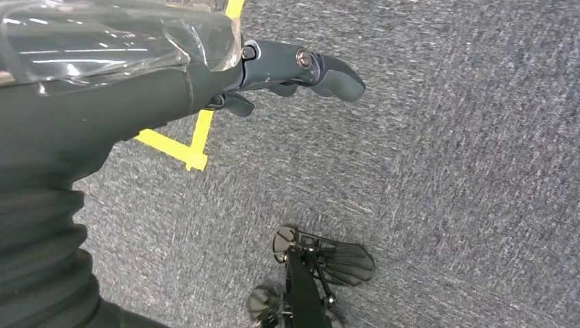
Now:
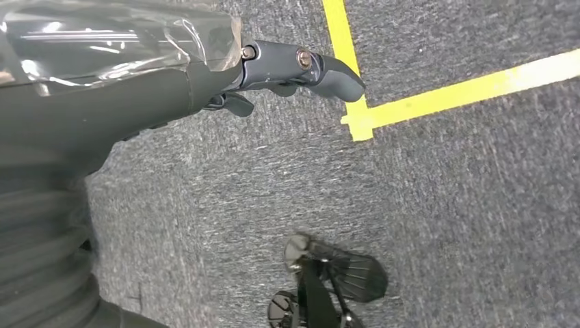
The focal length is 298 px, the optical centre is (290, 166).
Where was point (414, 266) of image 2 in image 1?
[400, 254]
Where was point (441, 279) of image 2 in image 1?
[427, 264]
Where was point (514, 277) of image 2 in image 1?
[496, 260]
